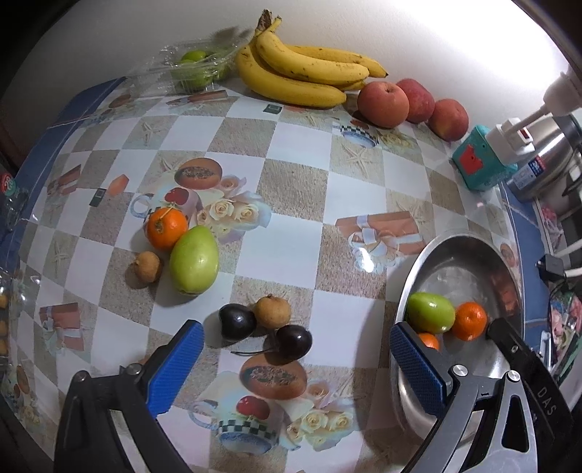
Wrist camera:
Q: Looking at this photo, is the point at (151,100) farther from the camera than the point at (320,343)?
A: yes
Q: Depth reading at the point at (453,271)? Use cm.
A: 20.8
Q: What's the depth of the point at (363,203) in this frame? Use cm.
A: 21.7
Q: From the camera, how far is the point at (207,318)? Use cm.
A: 16.7
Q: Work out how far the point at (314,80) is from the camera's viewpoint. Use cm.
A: 22.5
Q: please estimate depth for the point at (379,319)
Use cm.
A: 18.5
